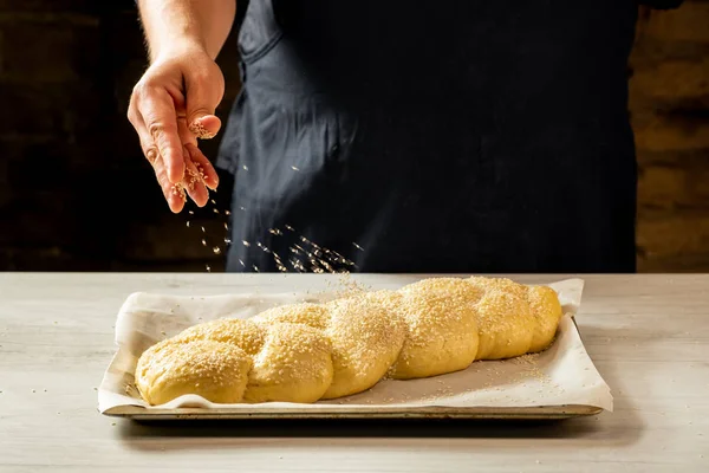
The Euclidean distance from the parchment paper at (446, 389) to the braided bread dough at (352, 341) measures 9 cm.
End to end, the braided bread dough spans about 37 cm.
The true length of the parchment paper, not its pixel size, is 42 cm.
